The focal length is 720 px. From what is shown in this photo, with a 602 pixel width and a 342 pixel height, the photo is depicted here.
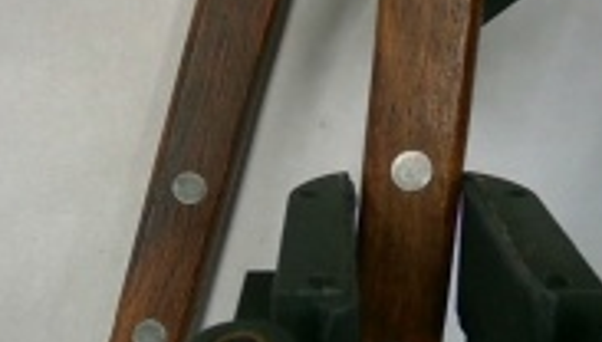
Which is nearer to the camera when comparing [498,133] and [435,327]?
[435,327]

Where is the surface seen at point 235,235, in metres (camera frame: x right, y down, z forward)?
(-0.012, 0.012, 0.139)

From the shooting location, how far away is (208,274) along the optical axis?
0.137 meters

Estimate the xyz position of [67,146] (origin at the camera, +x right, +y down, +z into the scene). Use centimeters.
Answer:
(-4.3, -0.5, 13.7)

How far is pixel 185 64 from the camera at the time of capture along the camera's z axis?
0.438 feet

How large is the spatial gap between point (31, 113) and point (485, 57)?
0.302ft

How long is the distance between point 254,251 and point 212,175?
18 millimetres

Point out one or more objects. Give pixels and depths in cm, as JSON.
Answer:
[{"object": "knife handle", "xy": [416, 149], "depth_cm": 8.9}]

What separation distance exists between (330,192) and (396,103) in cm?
1.4

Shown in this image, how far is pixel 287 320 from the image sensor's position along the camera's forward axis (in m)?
0.070

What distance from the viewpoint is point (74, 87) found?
0.139m

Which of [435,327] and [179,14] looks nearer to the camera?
[435,327]

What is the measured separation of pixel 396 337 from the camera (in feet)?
0.292

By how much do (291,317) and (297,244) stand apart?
0.012m

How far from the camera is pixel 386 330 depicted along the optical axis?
3.51 inches

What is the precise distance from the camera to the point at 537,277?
6.8 cm

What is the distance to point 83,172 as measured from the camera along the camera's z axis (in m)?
0.137

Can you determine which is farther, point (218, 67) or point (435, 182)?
point (218, 67)
